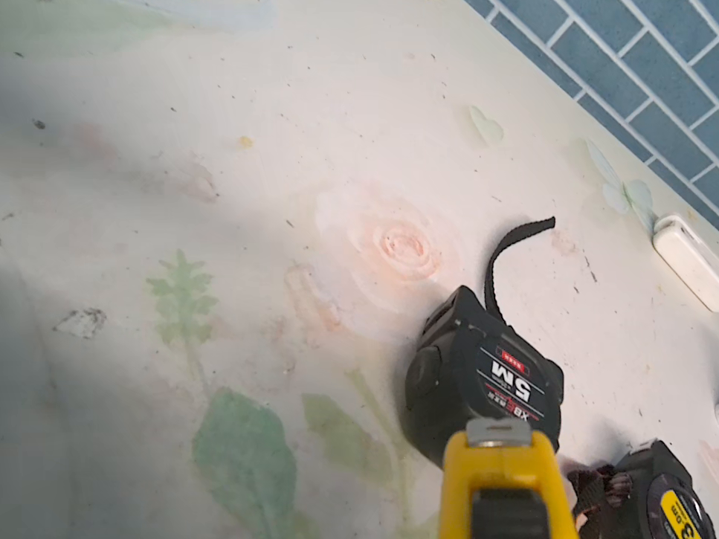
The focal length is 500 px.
pixel (268,470) observed depth - 18 centimetres
closer: pixel (348,412) or pixel (12,503) - pixel (12,503)
depth to pixel (621,107) - 53 centimetres
range to pixel (555,433) - 20 centimetres
dist pixel (268,470) to pixel (12,503) - 7 centimetres
distance from camera to pixel (243,126) - 26 centimetres
camera range to pixel (476,129) - 37 centimetres
